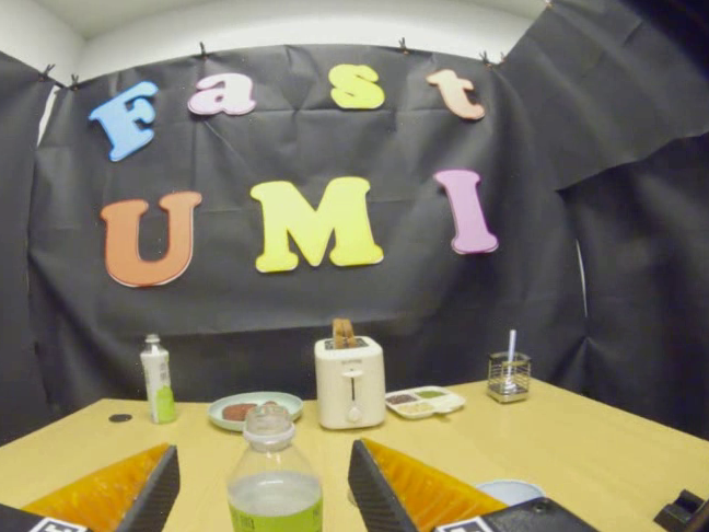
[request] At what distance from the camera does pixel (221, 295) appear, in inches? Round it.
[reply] about 33 in
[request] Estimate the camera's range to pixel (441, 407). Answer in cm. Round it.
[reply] about 62 cm
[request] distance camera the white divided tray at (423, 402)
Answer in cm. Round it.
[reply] about 66 cm
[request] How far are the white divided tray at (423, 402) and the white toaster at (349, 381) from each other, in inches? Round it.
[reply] about 8 in
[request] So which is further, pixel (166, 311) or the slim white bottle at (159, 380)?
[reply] pixel (166, 311)
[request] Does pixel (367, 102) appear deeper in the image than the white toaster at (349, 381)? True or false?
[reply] true
